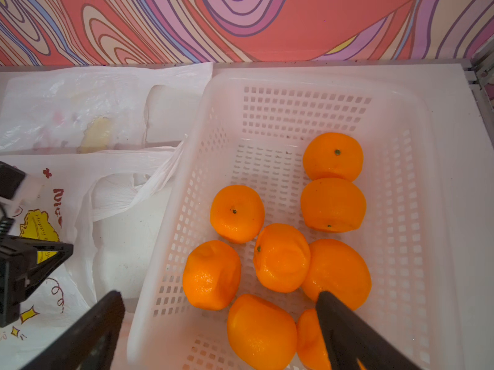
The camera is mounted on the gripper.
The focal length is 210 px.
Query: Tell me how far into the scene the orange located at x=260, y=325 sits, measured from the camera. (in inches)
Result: The orange located at x=260, y=325 appears at a camera distance of 8.2 inches.
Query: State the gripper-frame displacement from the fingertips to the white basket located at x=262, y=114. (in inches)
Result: The displacement from the fingertips to the white basket located at x=262, y=114 in the end-effector frame is 2.6 inches right, 1.3 inches up and 10.9 inches forward.
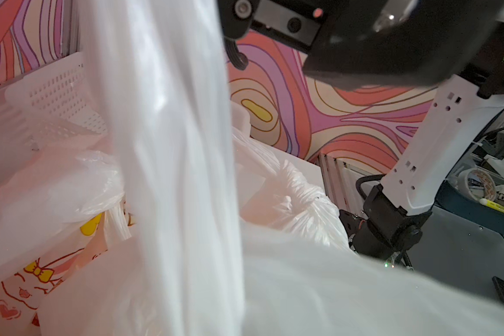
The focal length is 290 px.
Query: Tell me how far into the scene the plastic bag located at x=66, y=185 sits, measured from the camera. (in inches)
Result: The plastic bag located at x=66, y=185 appears at a camera distance of 9.9 inches.
